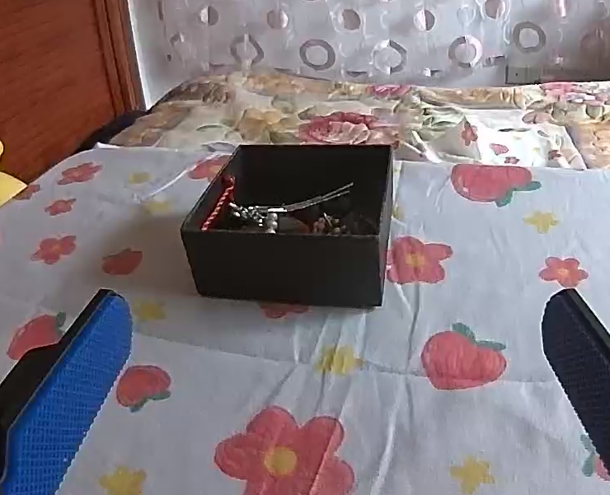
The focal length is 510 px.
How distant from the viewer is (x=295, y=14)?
6.696ft

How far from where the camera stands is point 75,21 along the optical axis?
3.785 feet

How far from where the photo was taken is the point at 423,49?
2011 mm

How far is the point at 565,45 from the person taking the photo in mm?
1818

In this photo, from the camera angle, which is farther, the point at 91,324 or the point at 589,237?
the point at 589,237

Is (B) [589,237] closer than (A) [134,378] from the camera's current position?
No

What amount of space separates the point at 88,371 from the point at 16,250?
0.390 m

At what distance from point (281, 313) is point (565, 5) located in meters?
2.037

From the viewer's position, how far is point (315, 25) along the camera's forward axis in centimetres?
204.9

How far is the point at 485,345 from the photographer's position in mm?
286

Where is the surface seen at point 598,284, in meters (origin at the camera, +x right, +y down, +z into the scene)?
(0.199, 0.033, 0.309)

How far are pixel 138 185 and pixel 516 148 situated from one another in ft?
2.815

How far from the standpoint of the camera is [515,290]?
1.045 ft

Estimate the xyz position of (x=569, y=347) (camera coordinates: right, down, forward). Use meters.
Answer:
(0.053, 0.023, 0.094)

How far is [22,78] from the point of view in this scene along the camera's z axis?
1.007m

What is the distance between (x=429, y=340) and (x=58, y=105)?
1174 millimetres

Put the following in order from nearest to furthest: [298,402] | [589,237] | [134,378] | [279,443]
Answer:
[279,443] < [298,402] < [134,378] < [589,237]

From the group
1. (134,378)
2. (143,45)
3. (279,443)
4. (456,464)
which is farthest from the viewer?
(143,45)

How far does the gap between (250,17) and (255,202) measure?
6.371 ft

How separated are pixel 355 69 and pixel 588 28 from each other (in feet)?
3.449

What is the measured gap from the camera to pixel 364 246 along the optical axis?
296 millimetres

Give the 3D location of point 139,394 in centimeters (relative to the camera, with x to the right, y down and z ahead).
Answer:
(-9.7, 8.9, 28.1)

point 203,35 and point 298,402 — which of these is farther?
point 203,35
